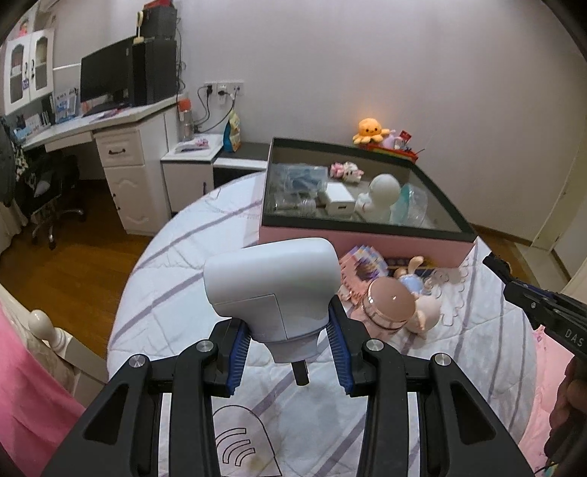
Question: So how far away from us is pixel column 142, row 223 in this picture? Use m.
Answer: around 1.138 m

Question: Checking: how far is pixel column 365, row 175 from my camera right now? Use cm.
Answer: around 42.4 cm

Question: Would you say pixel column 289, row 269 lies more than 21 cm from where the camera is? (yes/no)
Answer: no

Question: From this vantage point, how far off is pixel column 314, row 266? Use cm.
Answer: around 8.7 cm

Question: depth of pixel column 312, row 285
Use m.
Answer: around 0.087 m

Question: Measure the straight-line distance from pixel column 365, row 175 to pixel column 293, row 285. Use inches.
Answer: around 15.4 in

